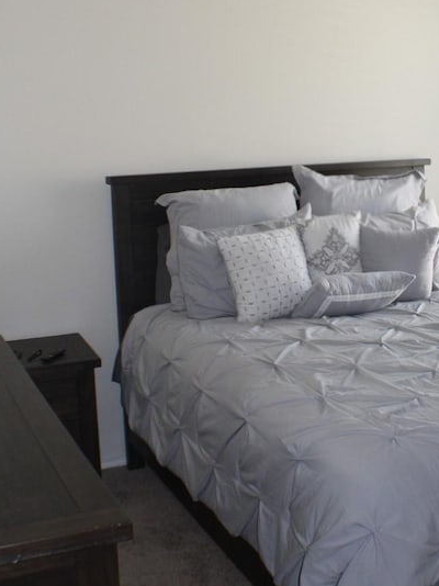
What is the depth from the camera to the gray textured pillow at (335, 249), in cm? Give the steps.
Opposite edges: (331, 214), (331, 274)
True size parallel to the image plane ≈ 24.3 cm
Apparent size = 274 − 214 = 60 px
Focal length ≈ 850 px
Distance from the camera = focal length × true size / apparent size = 850 × 24.3 / 60 = 344.2 cm
